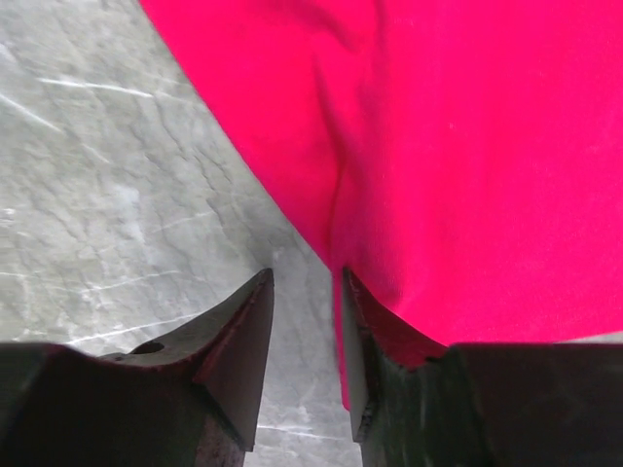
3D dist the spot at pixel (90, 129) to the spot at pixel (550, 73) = 0.15 m.
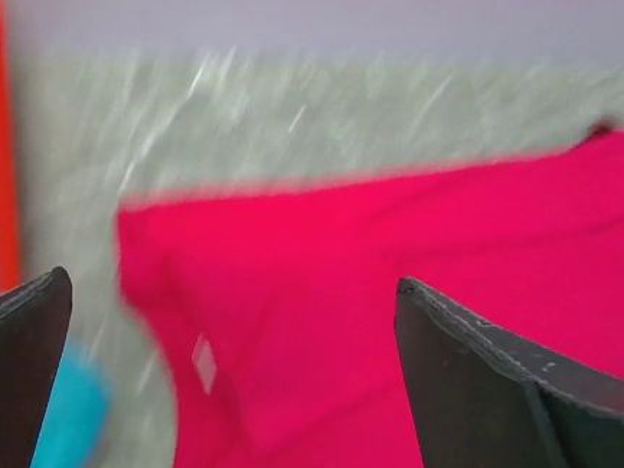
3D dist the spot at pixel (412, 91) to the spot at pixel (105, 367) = 0.49 m.
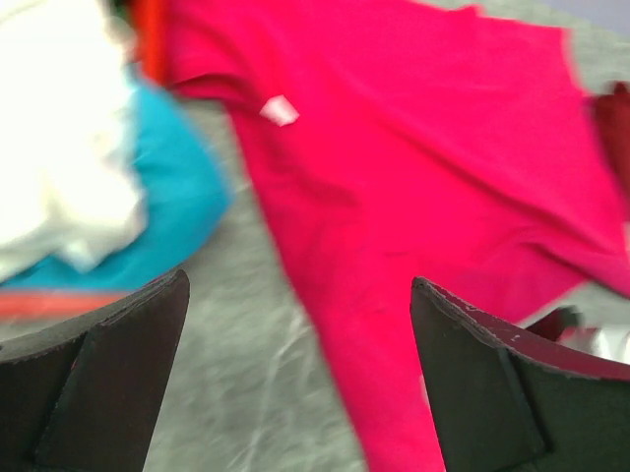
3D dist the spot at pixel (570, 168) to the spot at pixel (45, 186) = 0.61 m.
